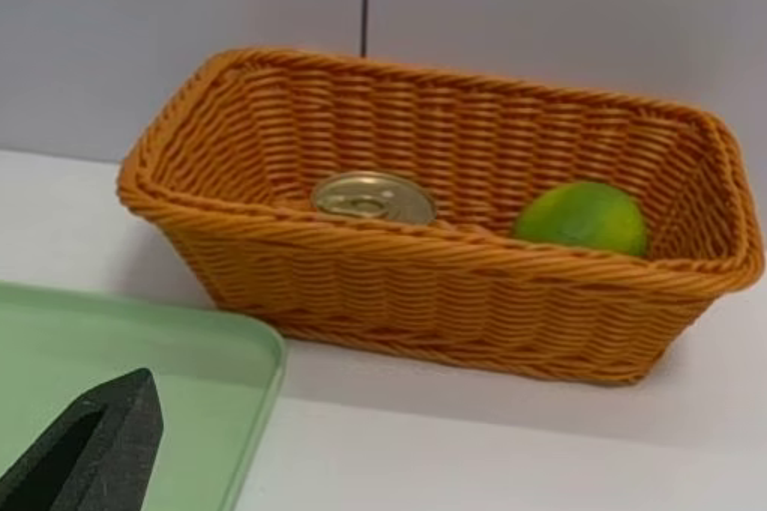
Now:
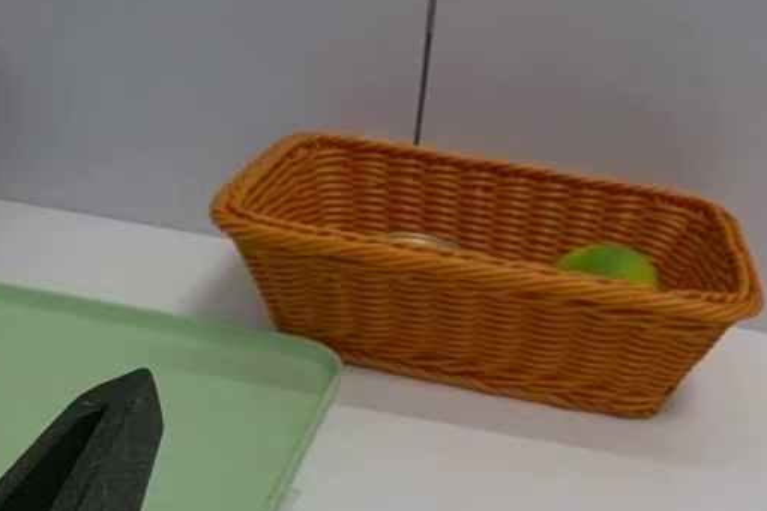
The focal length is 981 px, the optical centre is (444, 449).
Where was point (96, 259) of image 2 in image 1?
[11, 213]
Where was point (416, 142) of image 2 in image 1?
[363, 50]
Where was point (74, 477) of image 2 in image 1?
on the gripper
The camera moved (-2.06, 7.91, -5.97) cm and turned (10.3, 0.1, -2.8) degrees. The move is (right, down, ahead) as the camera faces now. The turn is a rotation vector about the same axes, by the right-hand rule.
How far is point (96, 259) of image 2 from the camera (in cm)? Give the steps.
In image 1: (11, 213)
Lens distortion: small
Corrected for the turn = (11, 213) rotated by (-10.3, -0.1, 2.8) degrees = (29, 373)
Disparity in y = 373 − 259 = 114 px
Pixels from centre = 373 − 449 = -76 px
Depth = (focal length × move down − pixels from centre × move ahead) / disparity = (981 × 7.91 − (-76) × (-5.97)) / 114 = (7759.71 − 453.72) / 114 = 7305.99 / 114 = 64.1 cm
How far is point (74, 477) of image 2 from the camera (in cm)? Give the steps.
In image 1: it moves with the camera, so can't triangulate
Estimated depth ≈ 10.2 cm
